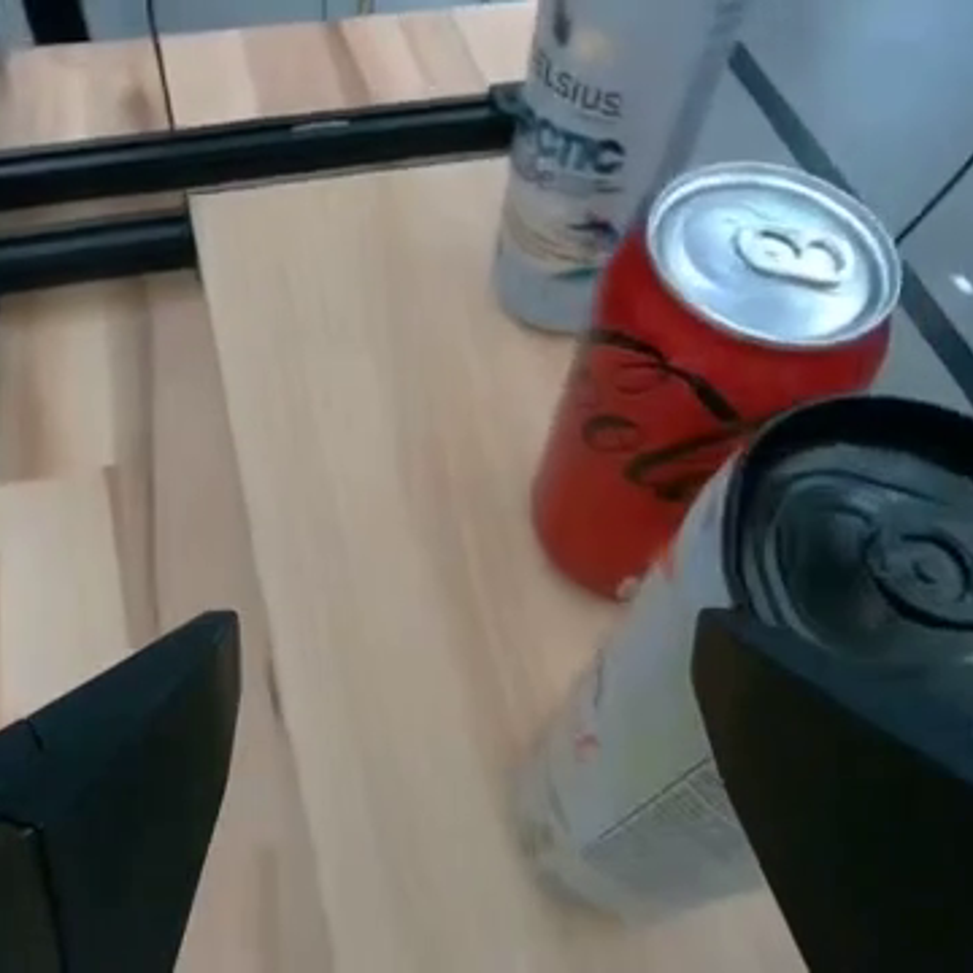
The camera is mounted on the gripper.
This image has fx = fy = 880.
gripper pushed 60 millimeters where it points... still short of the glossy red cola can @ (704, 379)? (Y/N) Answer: Y
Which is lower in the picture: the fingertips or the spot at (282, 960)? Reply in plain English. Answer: The spot at (282, 960) is lower in the picture.
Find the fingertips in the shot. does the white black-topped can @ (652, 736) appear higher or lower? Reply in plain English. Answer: In the shot, the white black-topped can @ (652, 736) appears lower than the fingertips.
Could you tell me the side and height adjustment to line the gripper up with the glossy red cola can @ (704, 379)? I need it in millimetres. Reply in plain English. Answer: 55 millimeters to the right and 13 millimeters up, then it's aligned.
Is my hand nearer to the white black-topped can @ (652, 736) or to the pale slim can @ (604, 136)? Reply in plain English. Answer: My pick is the white black-topped can.
